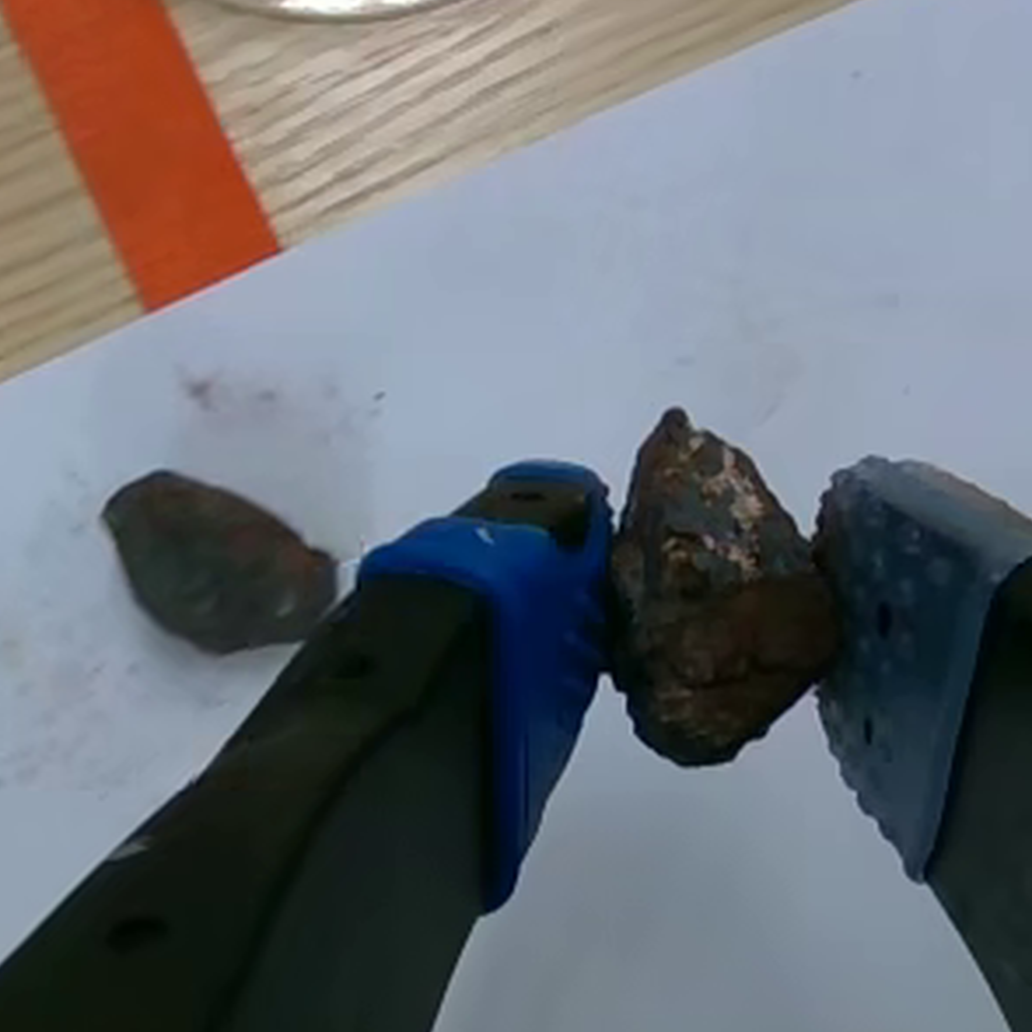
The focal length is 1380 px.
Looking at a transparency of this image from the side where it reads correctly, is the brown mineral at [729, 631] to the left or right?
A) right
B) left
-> A
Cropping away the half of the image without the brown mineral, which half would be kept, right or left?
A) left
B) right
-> B
